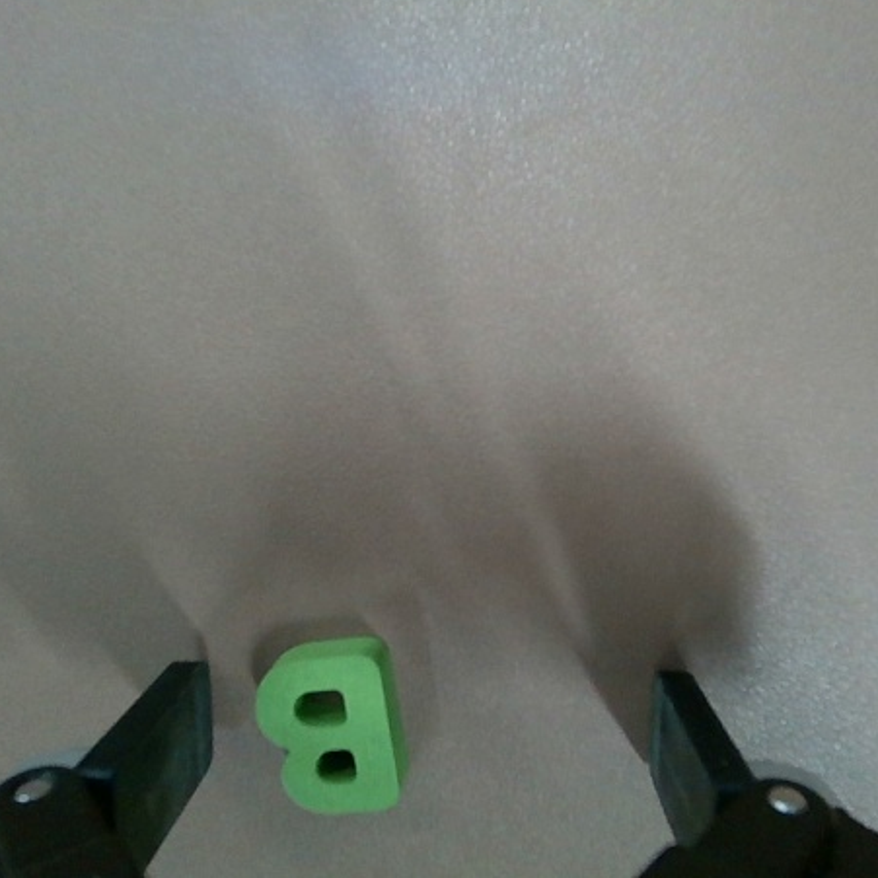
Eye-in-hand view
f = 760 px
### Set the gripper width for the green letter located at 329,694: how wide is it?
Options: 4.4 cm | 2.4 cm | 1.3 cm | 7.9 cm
2.4 cm

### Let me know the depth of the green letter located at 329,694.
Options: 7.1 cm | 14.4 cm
14.4 cm

